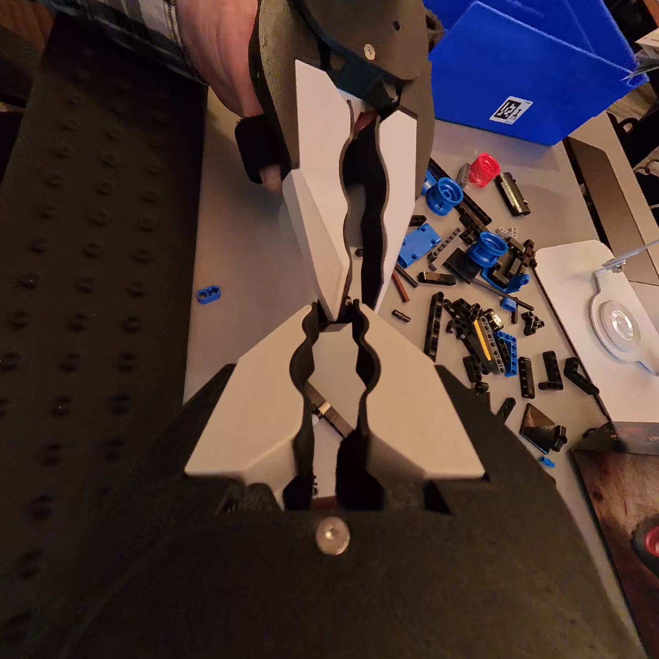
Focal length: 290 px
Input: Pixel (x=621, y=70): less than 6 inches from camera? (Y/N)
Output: N
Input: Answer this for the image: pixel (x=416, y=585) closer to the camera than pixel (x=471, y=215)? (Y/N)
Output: Y
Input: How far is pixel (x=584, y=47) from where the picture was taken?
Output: Estimated at 15.5 inches.
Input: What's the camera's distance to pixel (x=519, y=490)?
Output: Pixel (x=519, y=490) sits about 2.3 inches away.
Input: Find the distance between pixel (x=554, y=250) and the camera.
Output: It's about 13.5 inches away.
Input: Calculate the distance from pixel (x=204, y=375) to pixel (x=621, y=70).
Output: My estimate is 20.8 inches.
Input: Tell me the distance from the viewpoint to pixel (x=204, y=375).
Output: It's roughly 7.2 inches from the lens.
